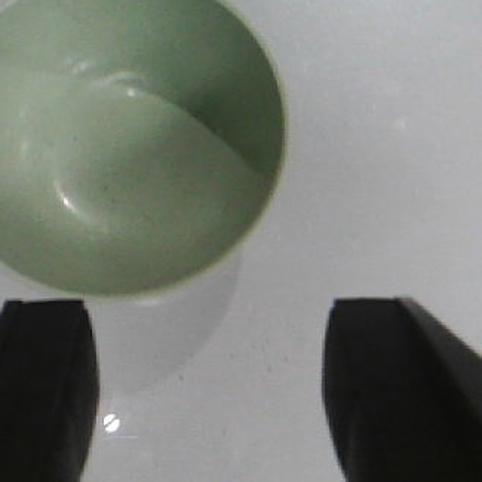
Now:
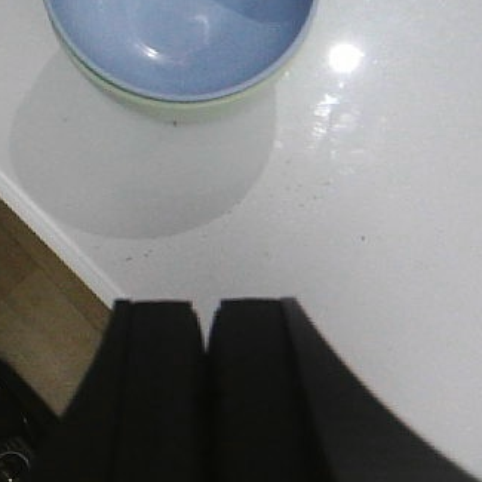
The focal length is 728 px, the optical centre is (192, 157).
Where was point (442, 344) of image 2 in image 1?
out of view
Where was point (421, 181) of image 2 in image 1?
hidden
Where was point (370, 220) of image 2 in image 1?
hidden
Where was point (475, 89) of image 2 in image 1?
out of view
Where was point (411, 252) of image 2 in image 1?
hidden
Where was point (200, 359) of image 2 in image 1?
on the gripper
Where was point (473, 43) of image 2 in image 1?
out of view
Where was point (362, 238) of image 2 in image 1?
hidden
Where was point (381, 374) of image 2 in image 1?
out of view
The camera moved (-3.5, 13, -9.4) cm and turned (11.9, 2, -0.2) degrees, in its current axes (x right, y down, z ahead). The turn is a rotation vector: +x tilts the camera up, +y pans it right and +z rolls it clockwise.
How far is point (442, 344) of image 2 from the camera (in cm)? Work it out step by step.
Same point in image 1: out of view, so can't triangulate
Estimated depth ~ 35.6 cm
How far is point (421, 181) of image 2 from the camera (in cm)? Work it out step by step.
Same point in image 1: hidden, so can't triangulate
Estimated depth ~ 38.8 cm
